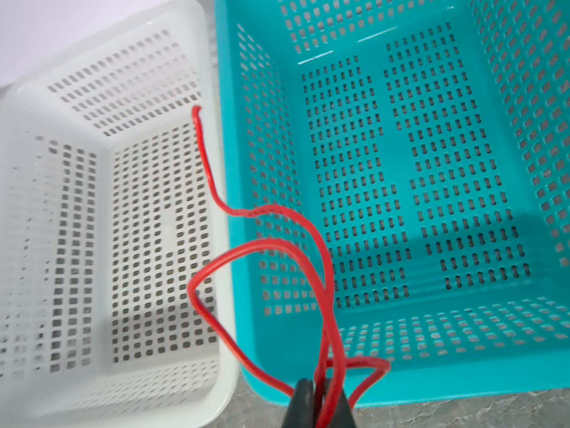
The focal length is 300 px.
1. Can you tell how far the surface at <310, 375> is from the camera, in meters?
0.189 m.
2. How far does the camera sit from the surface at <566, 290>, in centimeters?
19.8 cm.
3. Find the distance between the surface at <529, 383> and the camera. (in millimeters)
138 mm.
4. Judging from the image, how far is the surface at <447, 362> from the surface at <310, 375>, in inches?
3.2 in.
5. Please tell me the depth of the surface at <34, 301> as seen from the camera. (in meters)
0.336 m.
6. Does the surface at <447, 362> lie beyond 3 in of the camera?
Yep.
